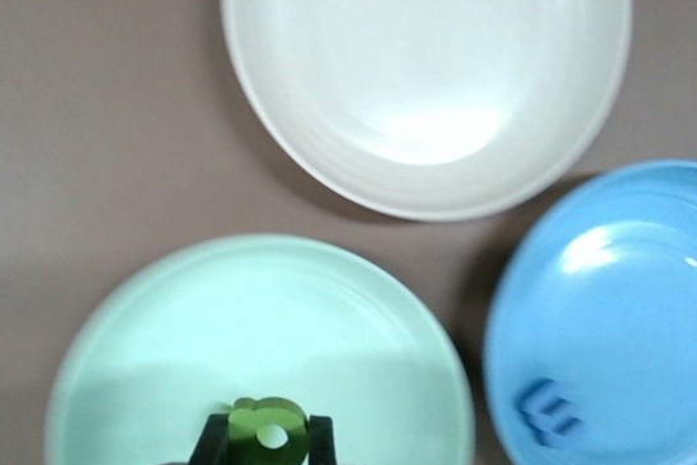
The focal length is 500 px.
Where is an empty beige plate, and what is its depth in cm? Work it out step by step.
Position in the image: (425, 72)
Edges: (242, 88), (619, 88)
Size in the image = 619 − 242 = 377 px
True size ≈ 18.5 cm
Distance from the camera = focal length × true size / size in the image = 500 × 18.5 / 377 = 24.5 cm
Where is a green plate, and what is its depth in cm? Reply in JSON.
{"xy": [259, 305], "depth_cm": 25.0}
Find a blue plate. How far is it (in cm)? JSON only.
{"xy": [644, 305], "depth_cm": 27.8}
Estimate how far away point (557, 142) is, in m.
0.25
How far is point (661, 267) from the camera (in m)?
0.28
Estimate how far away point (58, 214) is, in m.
0.24
